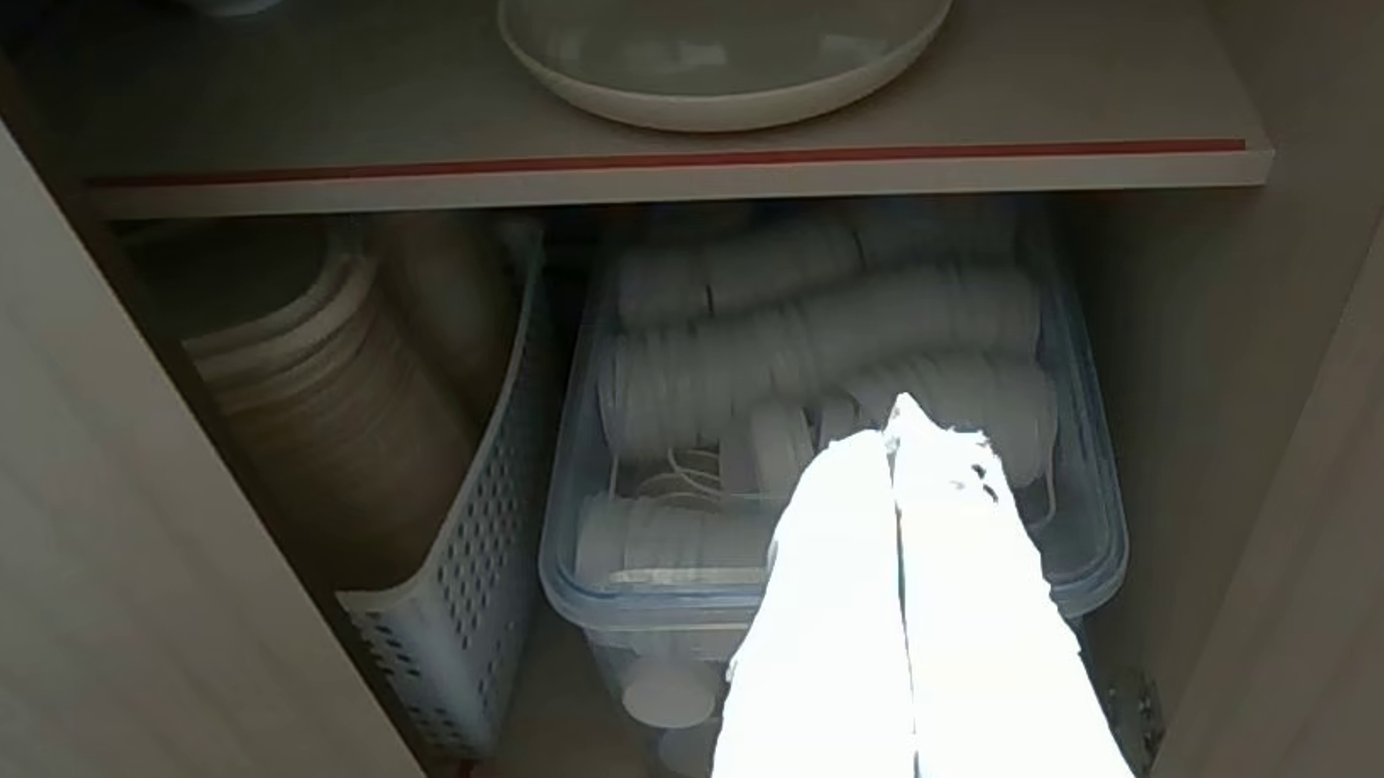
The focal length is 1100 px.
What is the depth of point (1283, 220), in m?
0.412
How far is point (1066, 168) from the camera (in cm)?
42.9
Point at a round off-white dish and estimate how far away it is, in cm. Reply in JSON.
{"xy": [704, 17], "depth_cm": 51.3}
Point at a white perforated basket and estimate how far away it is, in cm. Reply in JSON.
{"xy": [440, 626], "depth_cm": 62.3}
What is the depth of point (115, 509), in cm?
41.8
